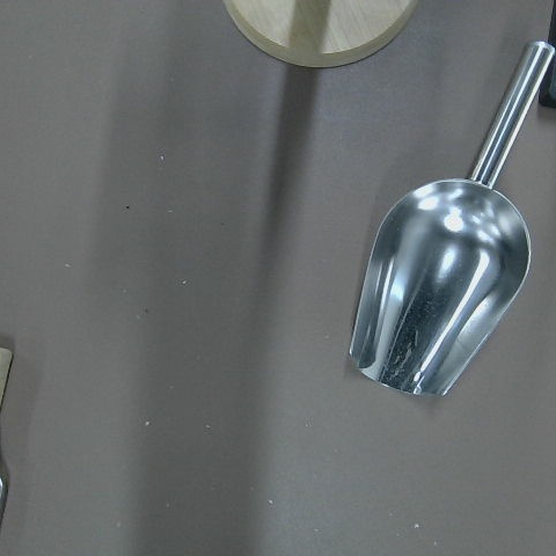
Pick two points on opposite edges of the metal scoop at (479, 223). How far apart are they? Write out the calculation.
True size ≈ 8.4 cm
Edge pixels: (422, 186), (531, 257)
Size in the image = √((531 - 422)² + (257 - 186)²) = 130 px
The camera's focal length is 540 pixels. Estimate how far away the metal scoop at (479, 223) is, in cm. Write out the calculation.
Depth = focal length × true size / size in the image = 540 × 8.4 / 130 = 34.9 cm
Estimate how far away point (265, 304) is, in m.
0.385
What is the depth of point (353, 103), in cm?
39.0
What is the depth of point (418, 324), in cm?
35.9
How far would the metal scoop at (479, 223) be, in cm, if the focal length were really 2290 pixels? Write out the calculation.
Depth = focal length × true size / size in the image = 2290 × 8.4 / 130 = 148.0 cm
